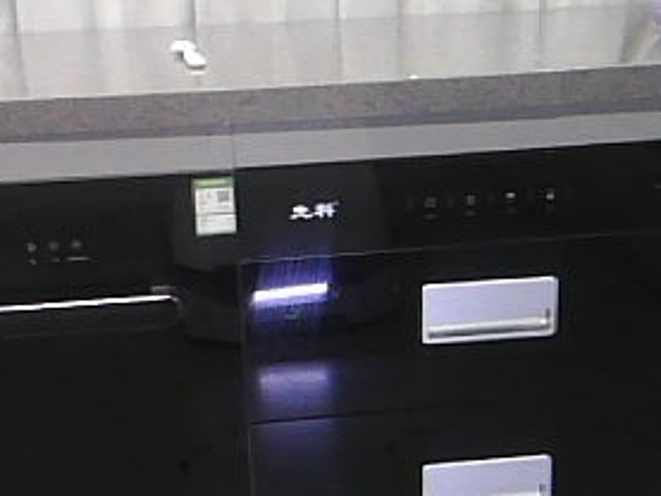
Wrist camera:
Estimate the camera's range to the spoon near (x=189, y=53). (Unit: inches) 58.8in
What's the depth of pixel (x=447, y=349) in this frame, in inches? 55.7in
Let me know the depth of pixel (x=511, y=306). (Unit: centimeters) 141.2cm
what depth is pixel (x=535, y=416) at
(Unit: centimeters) 146.4cm
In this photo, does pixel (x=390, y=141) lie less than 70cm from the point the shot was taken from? nope
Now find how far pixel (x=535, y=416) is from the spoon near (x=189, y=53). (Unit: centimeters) 61.8cm
